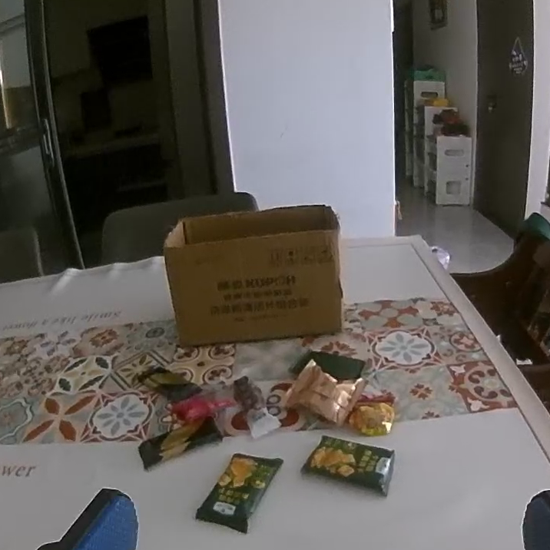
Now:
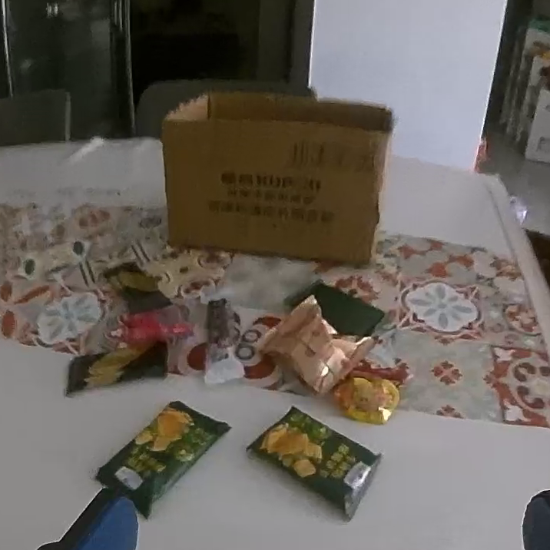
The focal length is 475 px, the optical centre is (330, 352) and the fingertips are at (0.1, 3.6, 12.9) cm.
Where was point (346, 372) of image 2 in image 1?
[352, 405]
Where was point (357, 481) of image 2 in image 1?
[384, 469]
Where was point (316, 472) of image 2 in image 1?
[354, 470]
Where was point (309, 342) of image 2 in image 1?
[321, 391]
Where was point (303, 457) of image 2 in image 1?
[343, 464]
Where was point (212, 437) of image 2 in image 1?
[273, 469]
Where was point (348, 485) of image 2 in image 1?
[379, 473]
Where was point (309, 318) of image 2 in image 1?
[315, 375]
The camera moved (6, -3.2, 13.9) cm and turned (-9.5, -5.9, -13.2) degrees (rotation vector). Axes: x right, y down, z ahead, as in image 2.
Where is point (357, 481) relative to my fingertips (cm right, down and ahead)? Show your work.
In image 1: (384, 469)
Lens distortion: small
Without the rotation = (384, 469) rotated by (9.5, 5.9, 13.2) degrees = (413, 404)
Parallax in y = 404 - 481 = -77 px
Pixels from centre = 404 - 352 = 52 px
Depth = (focal length * move down - pixels from centre * move ahead) / parallax = (475 * (-3.2) - 52 * 13.9) / (-77) = (-1520 - 722.8) / (-77) = -2242.8 / (-77) = 29.1 cm
Right of the camera: about 1.7 cm
Down from the camera: about 8.1 cm
Offset = (right, down, depth) - fingertips = (1.7, 8.1, 29.1) - (0.1, 3.6, 12.9) = (1.6, 4.5, 16.2) cm
Is that point where the fingertips would close? no
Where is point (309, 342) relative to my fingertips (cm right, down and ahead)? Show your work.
In image 1: (321, 391)
Lens distortion: small
Without the rotation = (321, 391) rotated by (9.5, 5.9, 13.2) degrees = (370, 315)
Parallax in x = 370 - 309 = 61 px
Pixels from centre = 370 - 330 = 40 px
Depth = (focal length * move right - pixels from centre * move ahead) / parallax = (475 * 6 - 40 * 13.9) / 61 = (2850 - 556) / 61 = 2294 / 61 = 37.6 cm
Right of the camera = (x - centre x) * depth / focal length = (309 - 330) * 37.6 / 475 = -1.7 cm
Down from the camera = (y - centre y) * depth / focal length = (342 - 352) * 37.6 / 475 = -0.8 cm
Offset = (right, down, depth) - fingertips = (-1.7, -0.8, 37.6) - (0.1, 3.6, 12.9) = (-1.8, -4.4, 24.7) cm
Is that point where the fingertips would close? no
